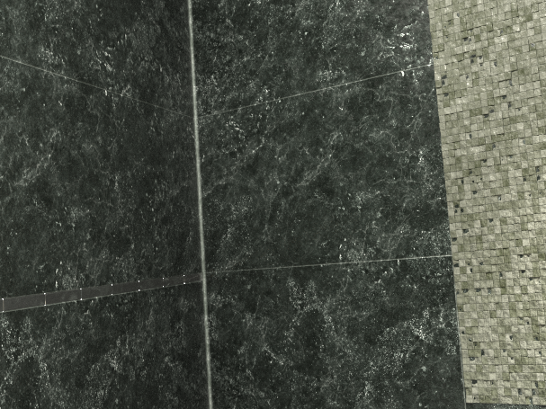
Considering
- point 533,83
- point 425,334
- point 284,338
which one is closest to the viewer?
point 533,83

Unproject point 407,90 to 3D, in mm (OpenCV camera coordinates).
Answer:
(387, -332, 2259)

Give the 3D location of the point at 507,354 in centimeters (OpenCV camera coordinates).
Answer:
(61, 40, 203)

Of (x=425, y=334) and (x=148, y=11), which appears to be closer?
(x=425, y=334)

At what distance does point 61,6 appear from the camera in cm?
220

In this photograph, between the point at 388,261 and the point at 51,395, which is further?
the point at 388,261

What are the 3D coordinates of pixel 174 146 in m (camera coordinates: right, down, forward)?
(-0.32, -0.20, 2.77)

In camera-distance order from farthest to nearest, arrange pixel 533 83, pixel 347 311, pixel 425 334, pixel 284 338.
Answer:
pixel 284 338 → pixel 347 311 → pixel 425 334 → pixel 533 83

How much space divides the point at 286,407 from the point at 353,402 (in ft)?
0.92

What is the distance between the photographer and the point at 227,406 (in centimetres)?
281

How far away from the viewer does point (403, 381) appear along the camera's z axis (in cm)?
228

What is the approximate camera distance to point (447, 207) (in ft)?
7.11

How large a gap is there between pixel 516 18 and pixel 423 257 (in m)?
0.72

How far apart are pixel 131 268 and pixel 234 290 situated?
0.45m

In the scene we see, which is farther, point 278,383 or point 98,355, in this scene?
point 278,383

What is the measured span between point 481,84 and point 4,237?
3.99 ft

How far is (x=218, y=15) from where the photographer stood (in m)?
2.85

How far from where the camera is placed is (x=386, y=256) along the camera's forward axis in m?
2.32

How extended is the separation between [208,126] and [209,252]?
0.44 meters

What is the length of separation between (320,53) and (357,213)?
0.53 m

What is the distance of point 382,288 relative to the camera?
2334 mm

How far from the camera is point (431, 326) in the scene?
7.25ft

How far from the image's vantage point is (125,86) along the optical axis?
8.15 ft
